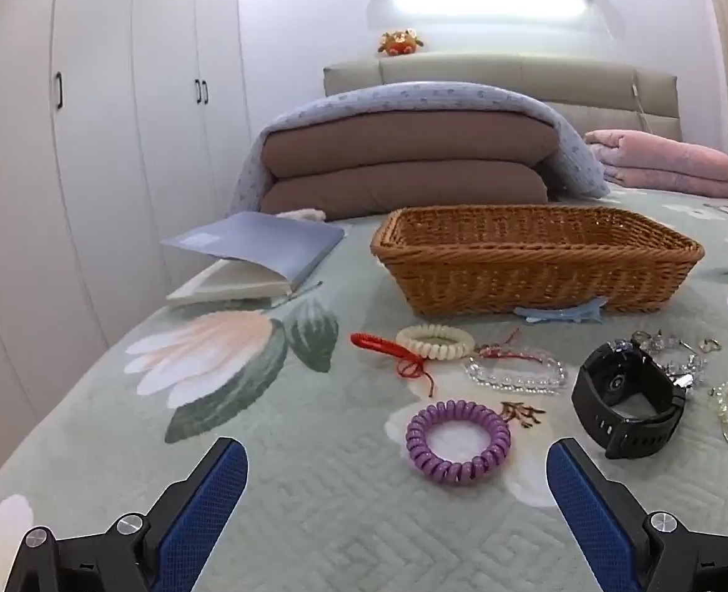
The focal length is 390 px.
[request] depth of the point at <700, 220>
[reply] 611 millimetres.
[request] Depth check: is the point at <196, 559> in front of the point at <504, 483> from the camera's point of view?
[reply] Yep.
[request] camera to the point at <618, 321> distance pls
[reply] 264 millimetres.
[request] Is it more than 400 millimetres from the camera to the point at <483, 160>?
[reply] Yep.
[request] From this vantage point, how far off is the point at <698, 127>?
[reply] 1476 millimetres.
